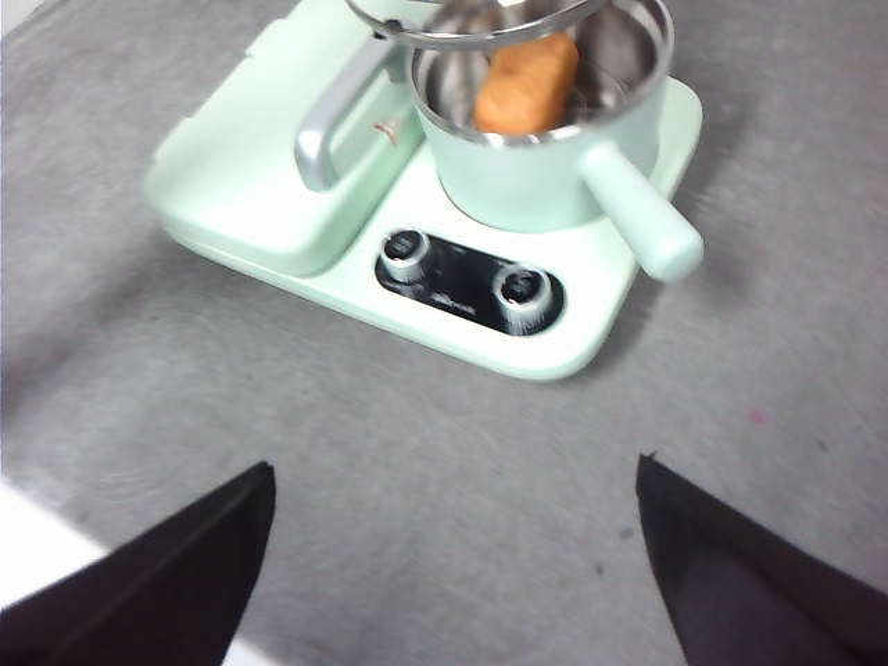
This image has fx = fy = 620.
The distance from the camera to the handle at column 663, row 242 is 12 inches.
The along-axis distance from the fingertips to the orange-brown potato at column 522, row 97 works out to 11 inches.
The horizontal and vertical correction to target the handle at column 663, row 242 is 4 inches right and 0 inches up.
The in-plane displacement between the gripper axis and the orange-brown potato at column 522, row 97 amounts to 2 inches right and 3 inches up.
